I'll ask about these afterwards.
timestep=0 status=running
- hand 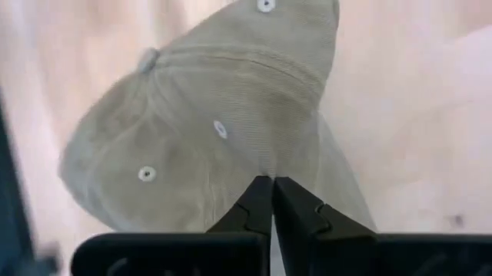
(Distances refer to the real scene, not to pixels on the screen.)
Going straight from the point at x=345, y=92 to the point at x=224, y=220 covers 153 mm.
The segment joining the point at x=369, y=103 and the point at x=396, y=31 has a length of 54 mm.
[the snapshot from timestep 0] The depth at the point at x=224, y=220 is 64 mm.
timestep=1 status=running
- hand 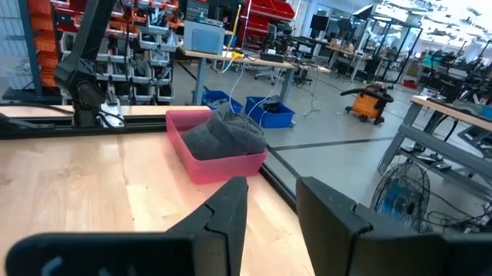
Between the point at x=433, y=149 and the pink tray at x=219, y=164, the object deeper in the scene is the point at x=433, y=149.
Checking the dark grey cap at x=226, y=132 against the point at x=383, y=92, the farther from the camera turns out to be the point at x=383, y=92.
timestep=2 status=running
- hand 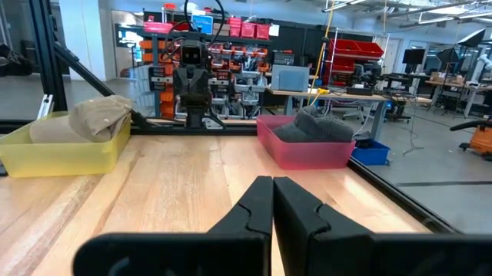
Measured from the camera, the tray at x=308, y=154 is 554 mm away.
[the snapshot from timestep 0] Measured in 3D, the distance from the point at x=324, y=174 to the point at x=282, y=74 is 82 mm.
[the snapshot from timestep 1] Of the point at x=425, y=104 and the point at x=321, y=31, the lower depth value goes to the point at x=425, y=104.
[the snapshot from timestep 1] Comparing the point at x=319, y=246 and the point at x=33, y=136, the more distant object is the point at x=33, y=136.
